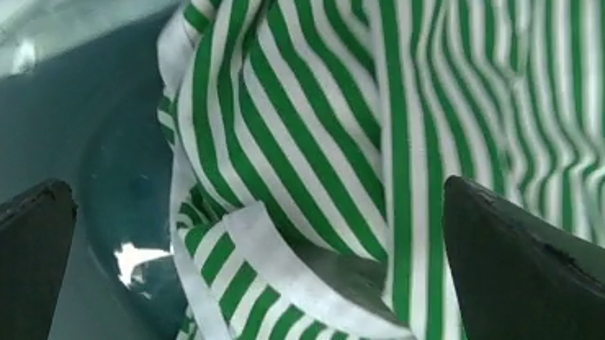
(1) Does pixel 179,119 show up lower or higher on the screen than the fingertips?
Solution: In the camera image, pixel 179,119 appears higher than the fingertips.
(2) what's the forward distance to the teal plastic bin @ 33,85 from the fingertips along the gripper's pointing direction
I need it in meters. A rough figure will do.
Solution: Approximately 0.04 m.
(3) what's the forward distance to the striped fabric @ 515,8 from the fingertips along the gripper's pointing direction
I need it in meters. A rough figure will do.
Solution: Approximately 0.08 m.
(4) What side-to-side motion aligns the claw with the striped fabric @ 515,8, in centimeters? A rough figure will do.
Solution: 9 cm right or so.
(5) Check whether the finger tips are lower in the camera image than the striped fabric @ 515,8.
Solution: Yes.
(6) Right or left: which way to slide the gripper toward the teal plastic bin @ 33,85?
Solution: From what I can see, left.
